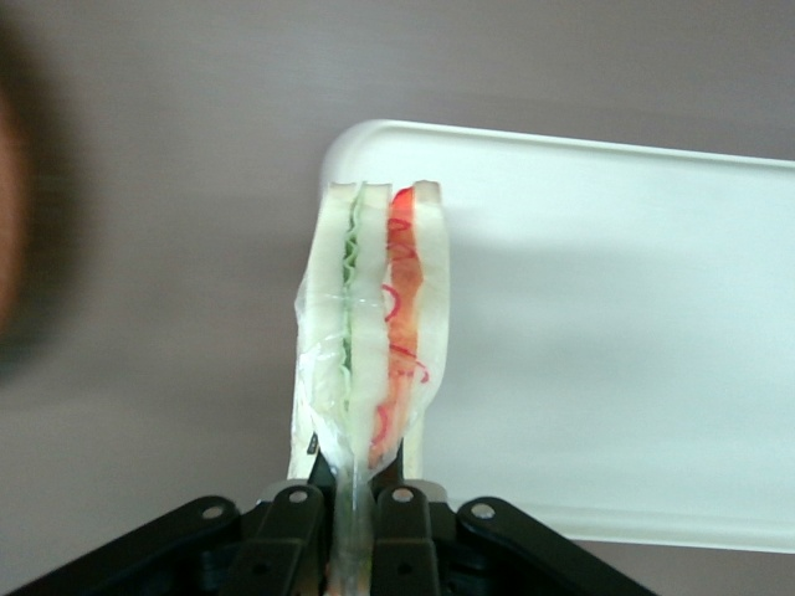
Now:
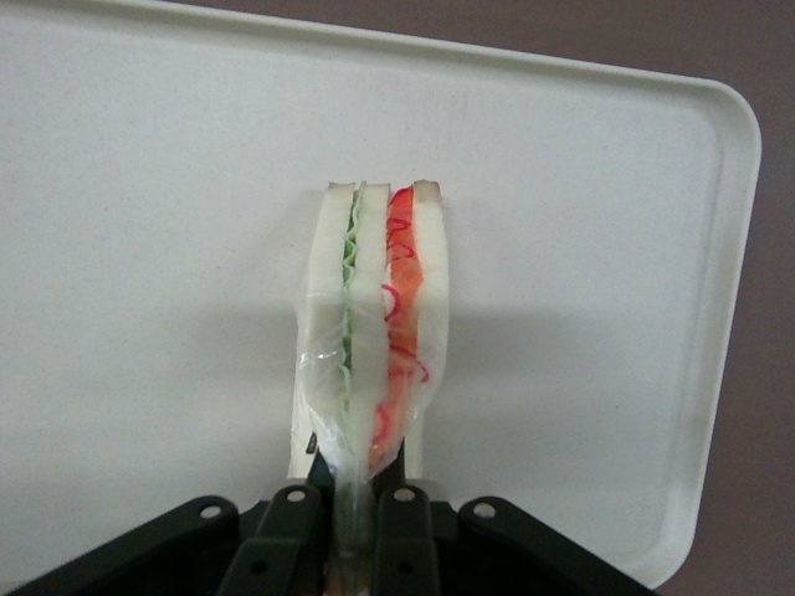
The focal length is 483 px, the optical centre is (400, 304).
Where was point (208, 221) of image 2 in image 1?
[529, 275]
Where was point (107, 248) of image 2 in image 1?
[461, 291]
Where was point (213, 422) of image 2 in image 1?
[511, 407]
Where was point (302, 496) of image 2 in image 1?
on the gripper
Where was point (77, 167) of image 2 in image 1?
[451, 238]
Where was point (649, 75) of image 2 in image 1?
out of view
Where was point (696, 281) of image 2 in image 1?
out of view
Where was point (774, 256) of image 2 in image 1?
out of view
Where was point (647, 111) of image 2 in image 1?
out of view
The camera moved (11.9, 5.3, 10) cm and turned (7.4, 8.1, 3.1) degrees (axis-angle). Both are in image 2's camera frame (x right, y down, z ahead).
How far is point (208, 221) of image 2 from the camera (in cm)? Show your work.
Match in image 1: (529, 275)
Lens distortion: small
With the camera's turn undone = (529, 275) rotated by (-7.4, -8.1, -3.1) degrees = (458, 333)
Shift in x = 458 - 208 = 250 px
Pixels from centre = 458 - 400 = 58 px
Depth = (focal length * move right - pixels from centre * move ahead) / shift = (483 * 11.9 - 58 * 10) / 250 = (5747.7 - 580) / 250 = 5167.7 / 250 = 20.7 cm
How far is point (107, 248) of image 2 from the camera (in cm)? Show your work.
Match in image 1: (461, 291)
Lens distortion: small
With the camera's turn undone = (461, 291) rotated by (-7.4, -8.1, -3.1) degrees = (393, 352)
Shift in x = 393 - 107 = 286 px
Pixels from centre = 393 - 400 = -7 px
Depth = (focal length * move right - pixels from centre * move ahead) / shift = (483 * 11.9 - (-7) * 10) / 286 = (5747.7 - (-70)) / 286 = 5817.7 / 286 = 20.3 cm
